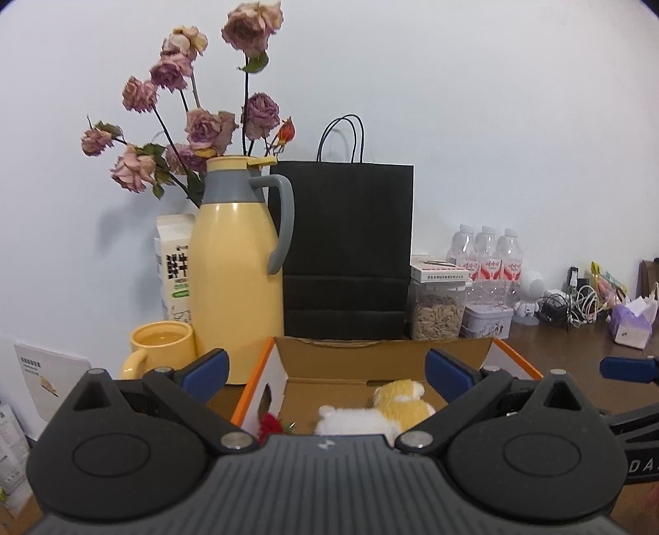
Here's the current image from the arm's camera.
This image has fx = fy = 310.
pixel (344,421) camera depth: 0.272 m
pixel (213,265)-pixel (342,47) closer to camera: Pixel (213,265)
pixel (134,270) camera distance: 0.621 m
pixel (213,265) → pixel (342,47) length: 0.551 m
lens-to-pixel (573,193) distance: 0.647 m
